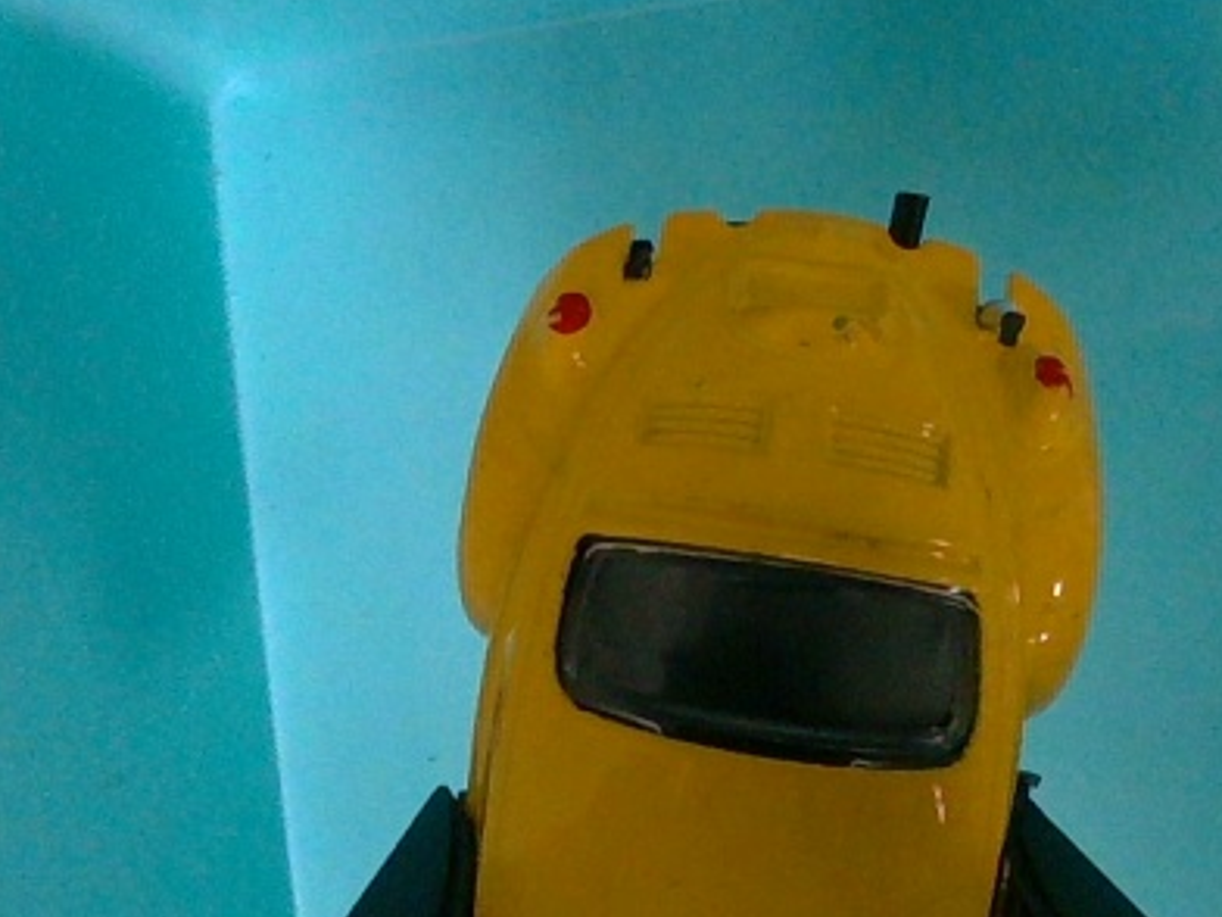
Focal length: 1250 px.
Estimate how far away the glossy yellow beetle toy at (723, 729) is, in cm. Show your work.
Physical size ≈ 3.6 cm
Edges: (478, 729), (1020, 729)
Size in the image = 1020 - 478 = 542 px
Distance = focal length × physical size / size in the image = 1250 × 3.6 / 542 = 8.3 cm
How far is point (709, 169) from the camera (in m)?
0.226
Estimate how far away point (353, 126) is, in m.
0.242
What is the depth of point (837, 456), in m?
0.080
